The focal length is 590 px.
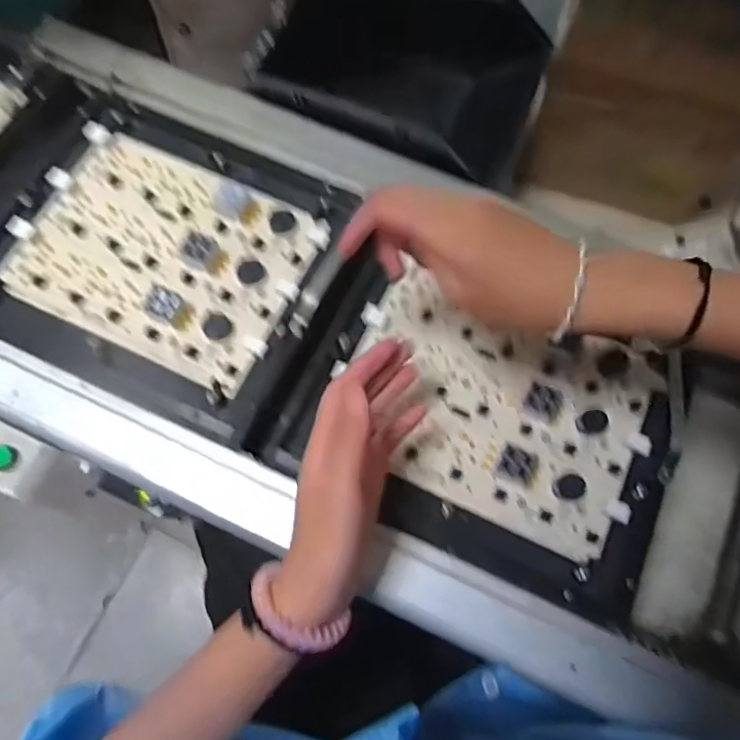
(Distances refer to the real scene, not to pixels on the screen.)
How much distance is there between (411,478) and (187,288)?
0.231 m

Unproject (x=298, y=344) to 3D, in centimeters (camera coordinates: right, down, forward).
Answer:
(-5.4, -1.9, 44.7)

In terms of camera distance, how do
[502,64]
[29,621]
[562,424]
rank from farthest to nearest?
[29,621], [502,64], [562,424]

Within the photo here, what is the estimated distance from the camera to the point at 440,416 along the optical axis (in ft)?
1.435

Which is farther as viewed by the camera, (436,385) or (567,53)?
(567,53)

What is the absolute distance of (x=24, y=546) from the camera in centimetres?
108.5

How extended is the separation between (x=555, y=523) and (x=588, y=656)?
0.281ft

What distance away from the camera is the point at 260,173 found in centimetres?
49.8

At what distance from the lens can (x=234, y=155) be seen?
1.646ft

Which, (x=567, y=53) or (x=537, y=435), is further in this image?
(x=567, y=53)

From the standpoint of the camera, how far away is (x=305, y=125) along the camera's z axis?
1.696 feet

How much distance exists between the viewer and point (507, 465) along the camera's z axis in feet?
1.351

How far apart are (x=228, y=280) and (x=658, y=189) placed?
425 millimetres

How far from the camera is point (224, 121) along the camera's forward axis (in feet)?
1.683

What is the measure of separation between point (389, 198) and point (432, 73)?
1.055 ft

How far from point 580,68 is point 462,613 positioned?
0.450 m

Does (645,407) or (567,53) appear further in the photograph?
(567,53)

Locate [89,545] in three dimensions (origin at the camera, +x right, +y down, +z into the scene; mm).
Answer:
(-513, 322, 1077)

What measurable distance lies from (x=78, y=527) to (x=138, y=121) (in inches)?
32.76

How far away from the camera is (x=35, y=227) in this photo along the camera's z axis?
476 mm

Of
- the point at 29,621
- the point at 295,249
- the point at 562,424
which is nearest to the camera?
the point at 562,424

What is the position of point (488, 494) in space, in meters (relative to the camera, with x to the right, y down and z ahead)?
(0.085, 0.090, 0.423)

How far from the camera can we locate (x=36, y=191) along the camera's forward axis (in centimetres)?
48.1
